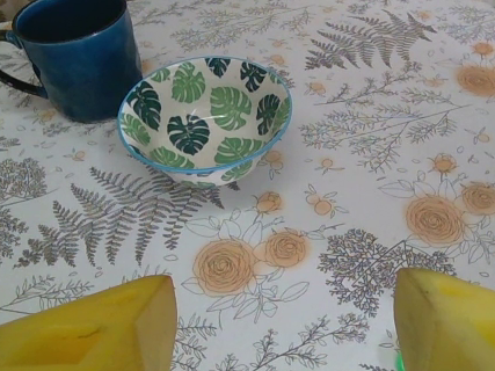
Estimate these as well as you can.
Input: Checking alignment with the blue mug: does the arm go left or right?
[A] left
[B] right
Output: [A]
Input: Measure how far the leaf-patterned bowl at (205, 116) is from the gripper's fingertips.
[A] 59 cm
[B] 14 cm
[C] 29 cm
[D] 7 cm
Output: [C]
Input: From the tips of the fingers, how far forward along the approach axis is the blue mug?
[A] 52 cm
[B] 26 cm
Output: [B]
